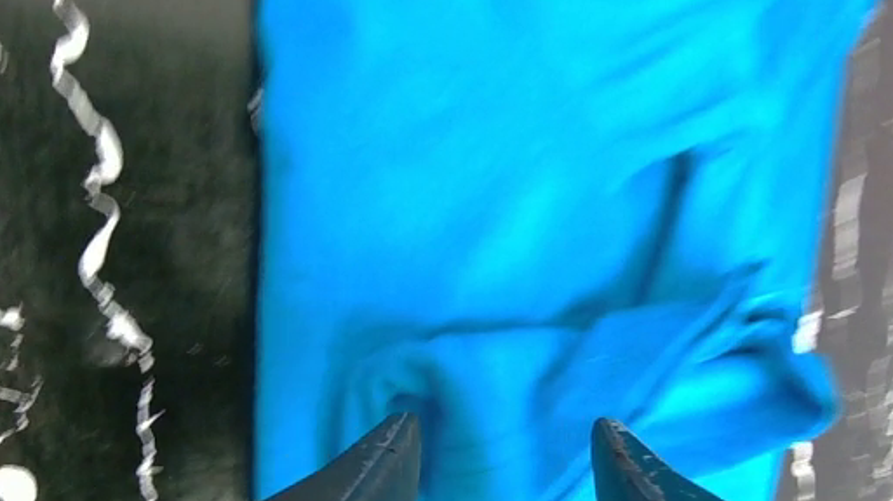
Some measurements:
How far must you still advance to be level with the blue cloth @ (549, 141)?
Roughly 9.6 centimeters.

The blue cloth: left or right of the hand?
The blue cloth? right.

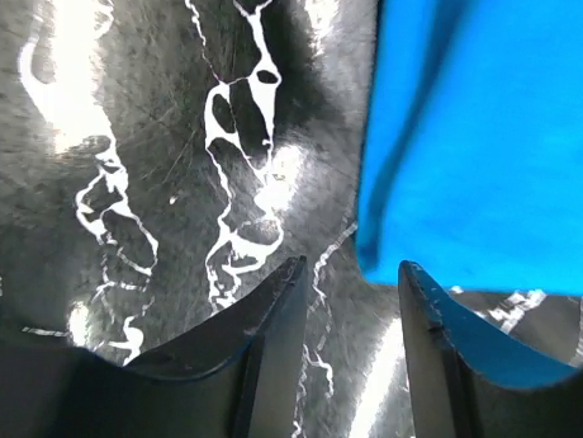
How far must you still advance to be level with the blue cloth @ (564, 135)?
Roughly 5.5 centimeters.

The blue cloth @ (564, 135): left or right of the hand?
The blue cloth @ (564, 135)? right.

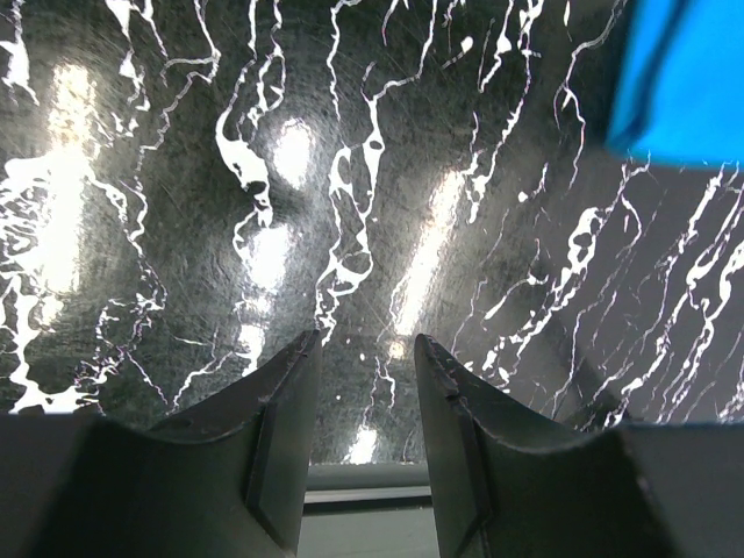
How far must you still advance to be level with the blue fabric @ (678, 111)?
Roughly 16.1 centimeters.

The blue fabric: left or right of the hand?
The blue fabric? right.

